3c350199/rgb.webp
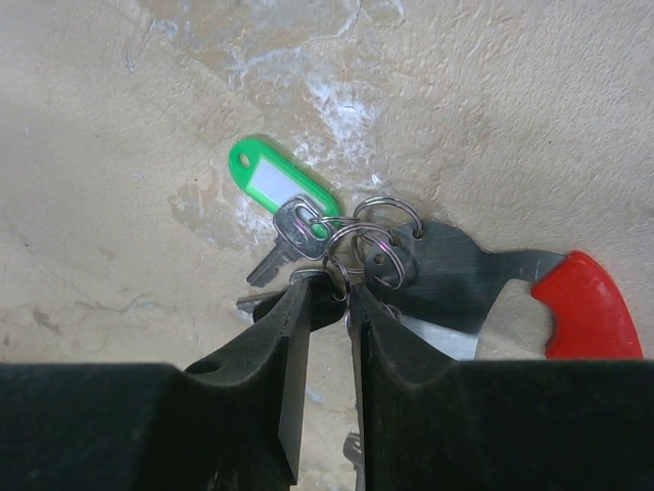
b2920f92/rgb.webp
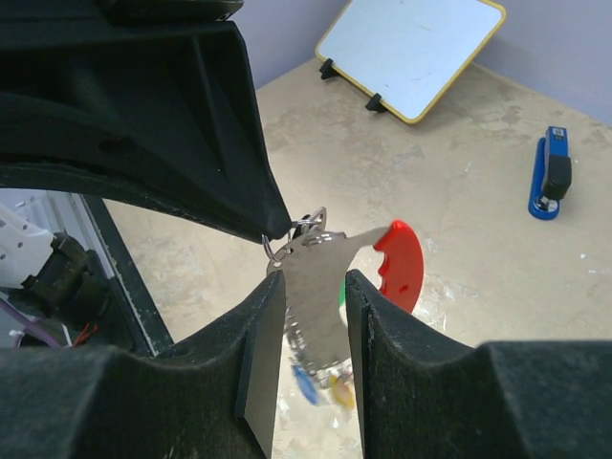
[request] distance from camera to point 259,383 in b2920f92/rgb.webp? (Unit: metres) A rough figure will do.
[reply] Approximately 0.09 m
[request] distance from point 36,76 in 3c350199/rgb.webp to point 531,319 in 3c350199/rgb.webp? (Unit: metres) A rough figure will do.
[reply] Approximately 0.22 m
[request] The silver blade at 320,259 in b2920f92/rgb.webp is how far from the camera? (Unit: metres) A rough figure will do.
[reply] Approximately 0.17 m
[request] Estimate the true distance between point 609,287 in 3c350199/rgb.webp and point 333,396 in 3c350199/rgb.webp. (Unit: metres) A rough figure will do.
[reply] Approximately 0.12 m
